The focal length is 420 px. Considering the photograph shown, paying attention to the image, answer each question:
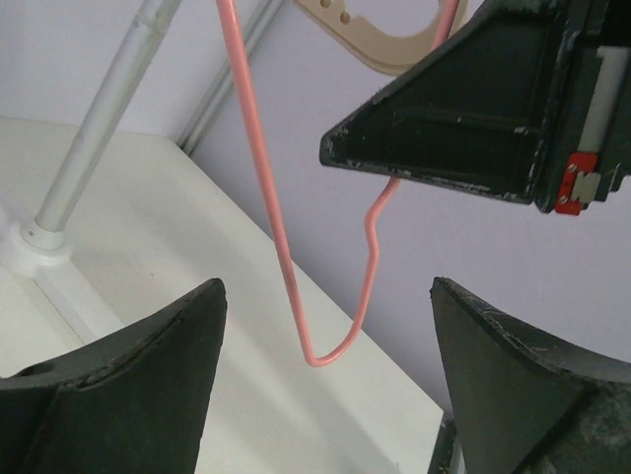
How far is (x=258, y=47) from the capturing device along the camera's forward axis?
78.4 centimetres

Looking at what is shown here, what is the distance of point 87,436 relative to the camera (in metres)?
0.068

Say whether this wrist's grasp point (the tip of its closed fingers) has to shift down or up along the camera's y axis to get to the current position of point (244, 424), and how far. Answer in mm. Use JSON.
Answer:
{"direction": "down", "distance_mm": 166}

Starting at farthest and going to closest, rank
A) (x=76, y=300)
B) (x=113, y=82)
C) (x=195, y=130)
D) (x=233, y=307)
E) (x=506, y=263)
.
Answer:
(x=195, y=130)
(x=506, y=263)
(x=233, y=307)
(x=76, y=300)
(x=113, y=82)

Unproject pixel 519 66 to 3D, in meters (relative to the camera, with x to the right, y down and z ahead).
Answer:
(0.068, -0.057, 0.137)

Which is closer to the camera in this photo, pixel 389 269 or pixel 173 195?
pixel 173 195

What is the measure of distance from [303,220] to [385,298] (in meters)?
0.208

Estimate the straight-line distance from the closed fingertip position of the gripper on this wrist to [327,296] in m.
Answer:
0.587

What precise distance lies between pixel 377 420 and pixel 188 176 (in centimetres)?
50.5

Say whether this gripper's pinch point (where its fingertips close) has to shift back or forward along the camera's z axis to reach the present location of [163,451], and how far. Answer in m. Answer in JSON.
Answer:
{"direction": "back", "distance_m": 0.053}

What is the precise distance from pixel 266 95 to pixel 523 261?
53.3 centimetres

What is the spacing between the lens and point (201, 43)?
2.361 feet

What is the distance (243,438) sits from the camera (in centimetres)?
40.5

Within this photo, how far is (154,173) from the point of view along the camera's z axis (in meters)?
0.691

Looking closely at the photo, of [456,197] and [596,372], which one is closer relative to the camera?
[596,372]

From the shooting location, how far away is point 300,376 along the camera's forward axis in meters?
0.526

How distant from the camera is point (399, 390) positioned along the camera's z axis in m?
0.643

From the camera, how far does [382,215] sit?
732mm

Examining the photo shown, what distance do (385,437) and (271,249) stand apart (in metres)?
0.350

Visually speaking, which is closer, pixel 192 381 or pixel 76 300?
pixel 192 381

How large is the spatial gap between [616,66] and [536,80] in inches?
1.04

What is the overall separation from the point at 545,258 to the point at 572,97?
595 mm

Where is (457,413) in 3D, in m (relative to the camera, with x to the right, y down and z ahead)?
(0.041, 0.051, 0.120)

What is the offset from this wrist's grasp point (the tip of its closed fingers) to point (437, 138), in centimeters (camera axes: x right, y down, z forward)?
(4.0, -5.4, 0.4)

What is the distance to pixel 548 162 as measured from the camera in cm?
13.0

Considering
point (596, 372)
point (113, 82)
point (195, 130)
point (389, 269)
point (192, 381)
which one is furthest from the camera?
point (195, 130)

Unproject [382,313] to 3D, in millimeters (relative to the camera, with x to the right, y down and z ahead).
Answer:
(119, 136, 752)
